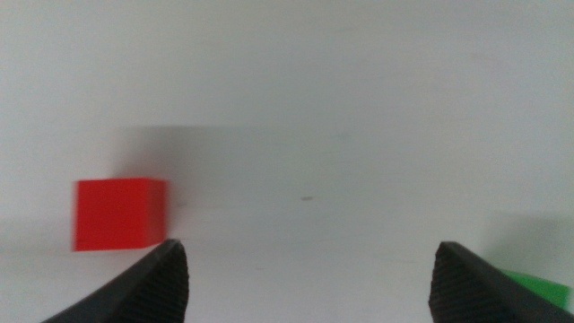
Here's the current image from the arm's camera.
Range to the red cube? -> Approximately 27.8 centimetres.
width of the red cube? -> Approximately 4.7 centimetres.
